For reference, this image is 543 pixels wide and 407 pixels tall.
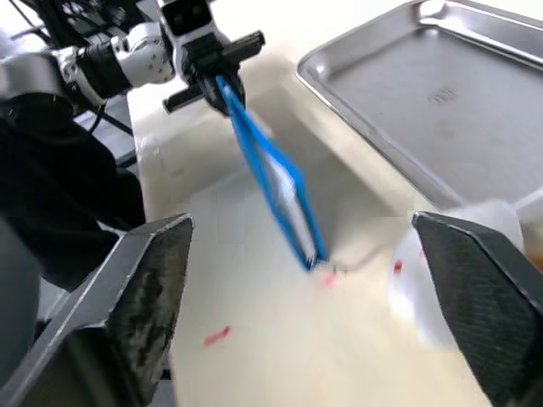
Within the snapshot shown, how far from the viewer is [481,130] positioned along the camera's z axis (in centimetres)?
28.2

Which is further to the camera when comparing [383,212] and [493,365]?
[383,212]

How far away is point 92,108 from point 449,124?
39.2 centimetres

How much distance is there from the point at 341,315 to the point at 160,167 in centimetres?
27.2

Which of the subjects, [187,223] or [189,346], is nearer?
[187,223]

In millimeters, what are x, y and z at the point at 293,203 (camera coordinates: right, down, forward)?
(14, 1, 198)

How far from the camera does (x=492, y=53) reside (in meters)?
0.338

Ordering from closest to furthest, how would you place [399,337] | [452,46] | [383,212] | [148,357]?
[148,357], [399,337], [383,212], [452,46]

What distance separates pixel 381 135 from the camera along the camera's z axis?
0.310m

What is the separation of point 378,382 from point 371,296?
5.2 centimetres

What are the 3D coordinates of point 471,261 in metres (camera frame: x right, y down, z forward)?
(0.044, 0.013, 0.073)

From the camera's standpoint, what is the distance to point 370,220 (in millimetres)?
256

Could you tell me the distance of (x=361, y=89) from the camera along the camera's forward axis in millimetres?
364

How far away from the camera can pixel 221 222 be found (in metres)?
0.302

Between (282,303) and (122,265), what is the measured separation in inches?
7.29

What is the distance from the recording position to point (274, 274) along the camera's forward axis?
0.251m

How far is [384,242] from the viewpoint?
240mm

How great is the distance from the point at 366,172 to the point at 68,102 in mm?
338

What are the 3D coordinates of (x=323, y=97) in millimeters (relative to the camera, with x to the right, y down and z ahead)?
(59, -116, 369)

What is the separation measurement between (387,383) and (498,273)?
0.149 metres

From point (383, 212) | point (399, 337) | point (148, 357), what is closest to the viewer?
point (148, 357)

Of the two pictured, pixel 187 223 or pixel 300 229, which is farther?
pixel 300 229

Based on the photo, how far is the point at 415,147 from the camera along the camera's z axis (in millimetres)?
289
